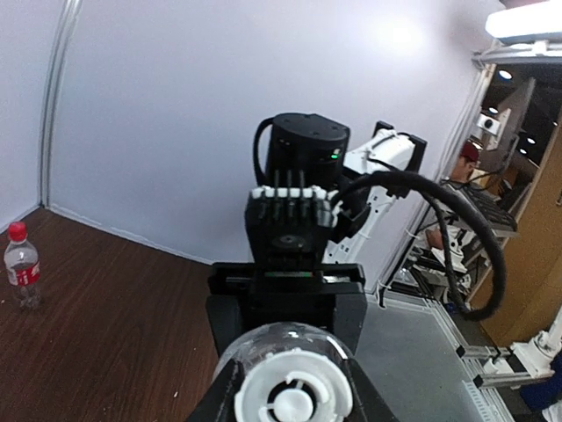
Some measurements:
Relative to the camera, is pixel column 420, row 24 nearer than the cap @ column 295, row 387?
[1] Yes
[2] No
2
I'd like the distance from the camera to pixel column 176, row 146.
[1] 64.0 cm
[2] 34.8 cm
1
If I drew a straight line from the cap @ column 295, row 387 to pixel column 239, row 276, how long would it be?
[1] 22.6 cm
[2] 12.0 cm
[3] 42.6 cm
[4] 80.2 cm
2
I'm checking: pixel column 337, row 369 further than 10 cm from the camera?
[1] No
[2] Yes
1
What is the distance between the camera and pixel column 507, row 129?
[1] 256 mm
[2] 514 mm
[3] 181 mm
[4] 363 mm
2
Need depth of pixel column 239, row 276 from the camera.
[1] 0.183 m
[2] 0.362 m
1
